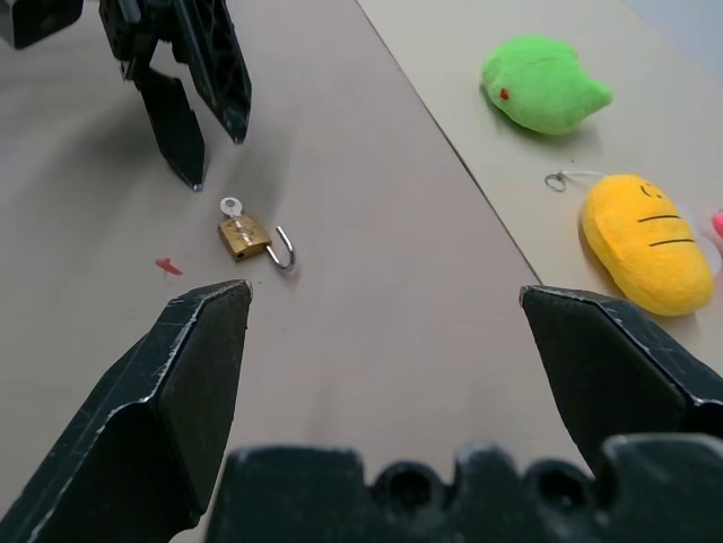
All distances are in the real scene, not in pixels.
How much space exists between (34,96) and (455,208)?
0.271 m

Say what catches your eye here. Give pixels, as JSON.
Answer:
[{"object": "small ring", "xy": [556, 182]}]

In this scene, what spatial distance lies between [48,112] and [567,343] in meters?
0.310

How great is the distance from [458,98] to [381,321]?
21.8 centimetres

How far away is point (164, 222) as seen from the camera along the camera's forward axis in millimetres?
243

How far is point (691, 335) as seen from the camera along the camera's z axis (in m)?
0.264

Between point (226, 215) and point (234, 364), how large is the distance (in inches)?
6.91

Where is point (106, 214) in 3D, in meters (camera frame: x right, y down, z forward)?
(-0.134, -0.030, 0.237)

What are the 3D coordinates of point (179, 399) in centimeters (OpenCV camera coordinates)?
(-2.5, 1.8, 6.3)

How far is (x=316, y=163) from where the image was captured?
292mm

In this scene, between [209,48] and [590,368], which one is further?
[209,48]

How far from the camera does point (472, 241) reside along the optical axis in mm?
281

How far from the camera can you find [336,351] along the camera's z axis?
222 mm

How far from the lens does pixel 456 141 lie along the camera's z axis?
330 mm

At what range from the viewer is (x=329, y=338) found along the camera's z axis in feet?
0.737

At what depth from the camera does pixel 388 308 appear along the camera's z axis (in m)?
0.241

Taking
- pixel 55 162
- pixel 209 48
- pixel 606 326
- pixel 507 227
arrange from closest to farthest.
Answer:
1. pixel 606 326
2. pixel 209 48
3. pixel 55 162
4. pixel 507 227

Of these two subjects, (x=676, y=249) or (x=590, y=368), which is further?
(x=676, y=249)
